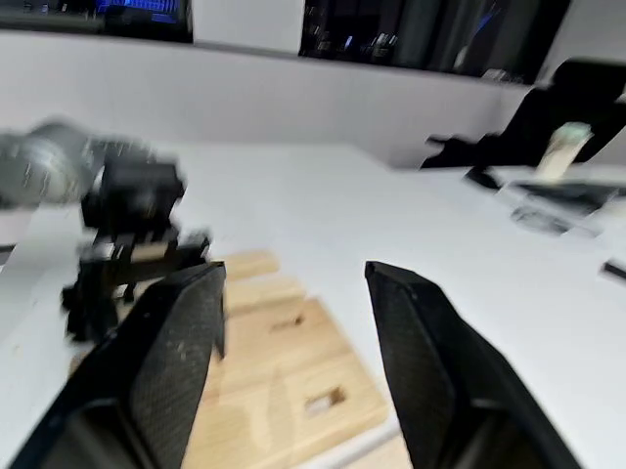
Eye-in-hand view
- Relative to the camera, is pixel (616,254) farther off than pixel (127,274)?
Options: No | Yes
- Yes
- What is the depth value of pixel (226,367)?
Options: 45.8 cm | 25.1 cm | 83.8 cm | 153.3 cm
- 25.1 cm
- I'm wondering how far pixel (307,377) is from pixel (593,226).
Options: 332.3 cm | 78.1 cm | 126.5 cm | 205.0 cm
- 78.1 cm
